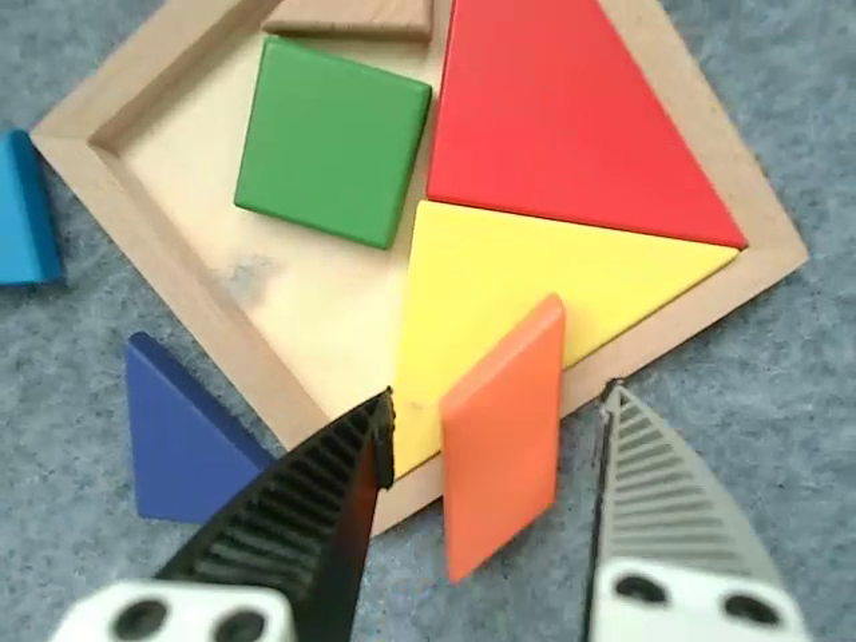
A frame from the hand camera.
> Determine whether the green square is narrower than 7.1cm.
yes
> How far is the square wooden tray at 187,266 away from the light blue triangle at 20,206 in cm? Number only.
3.9
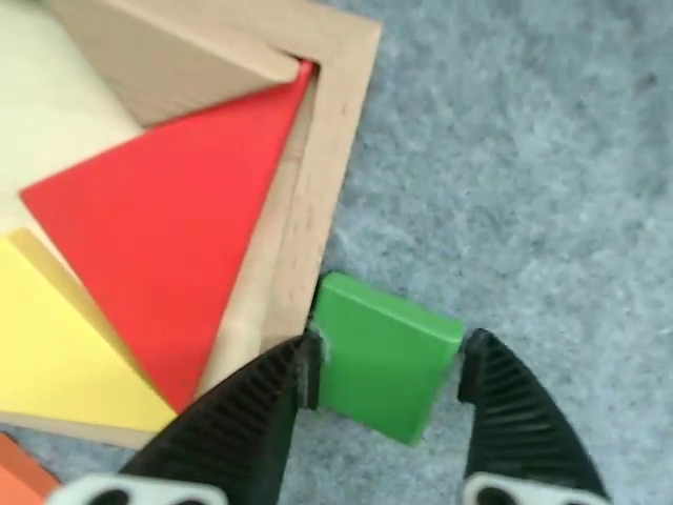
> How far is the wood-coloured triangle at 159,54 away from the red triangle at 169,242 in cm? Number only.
3.8
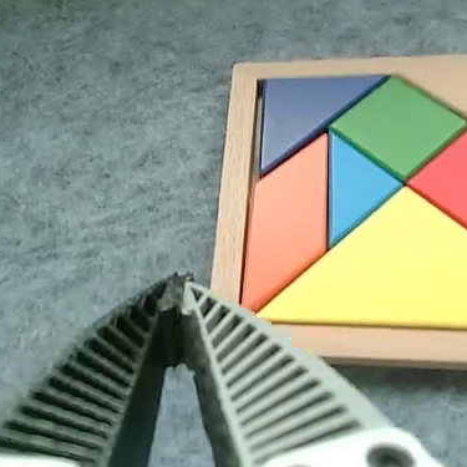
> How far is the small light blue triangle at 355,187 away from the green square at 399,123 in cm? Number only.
3.1
